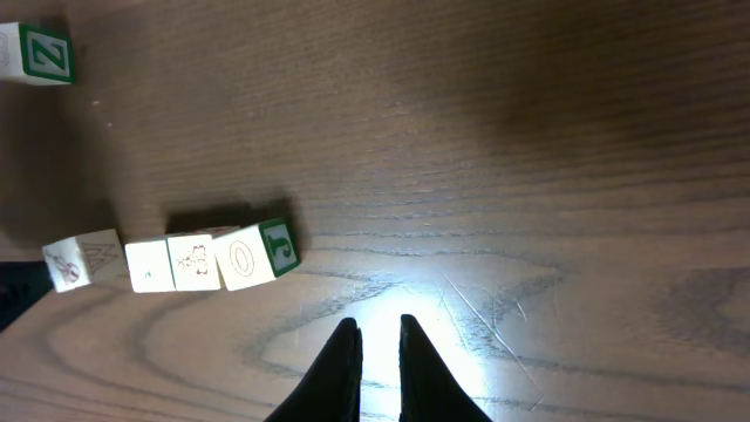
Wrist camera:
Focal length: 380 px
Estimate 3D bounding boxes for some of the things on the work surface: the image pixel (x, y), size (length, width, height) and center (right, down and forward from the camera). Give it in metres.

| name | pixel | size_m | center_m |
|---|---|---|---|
| white toy block | [256, 254] | [0.032, 0.030, 0.030] | [-0.062, 0.022, 0.209] |

